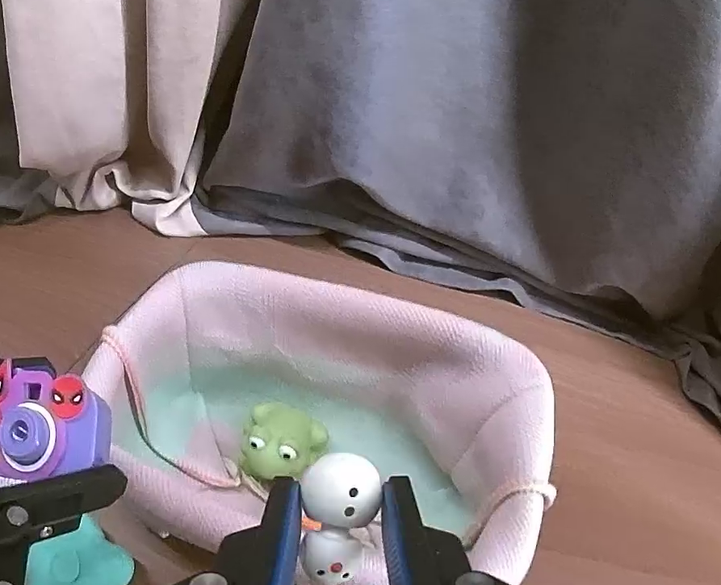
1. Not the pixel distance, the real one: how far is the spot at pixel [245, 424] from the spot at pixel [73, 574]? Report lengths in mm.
147 millimetres
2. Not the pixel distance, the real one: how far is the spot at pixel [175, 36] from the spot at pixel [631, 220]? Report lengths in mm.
401 millimetres
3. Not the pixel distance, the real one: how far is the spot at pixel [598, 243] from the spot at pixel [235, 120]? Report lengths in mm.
332 millimetres
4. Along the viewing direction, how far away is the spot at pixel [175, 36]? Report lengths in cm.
36.2 centimetres
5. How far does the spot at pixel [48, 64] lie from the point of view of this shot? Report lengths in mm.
354 millimetres
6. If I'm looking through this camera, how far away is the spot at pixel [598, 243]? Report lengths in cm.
39.1 centimetres
